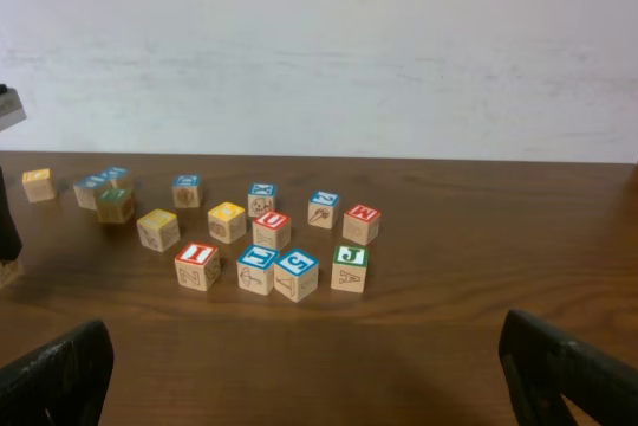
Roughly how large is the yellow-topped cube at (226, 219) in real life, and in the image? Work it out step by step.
Physical size ≈ 4.3 cm
Edge pixels: (226, 202), (226, 243)
Size in the image = 243 - 202 = 41 px
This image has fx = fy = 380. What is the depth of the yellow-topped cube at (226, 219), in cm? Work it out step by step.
Distance from the camera = focal length × physical size / size in the image = 380 × 4.3 / 41 = 39.9 cm
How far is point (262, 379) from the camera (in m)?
0.272
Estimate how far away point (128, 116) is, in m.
0.592
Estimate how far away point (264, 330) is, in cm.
31.0
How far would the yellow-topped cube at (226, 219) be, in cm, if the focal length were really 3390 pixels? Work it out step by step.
Distance from the camera = focal length × physical size / size in the image = 3390 × 4.3 / 41 = 355.5 cm
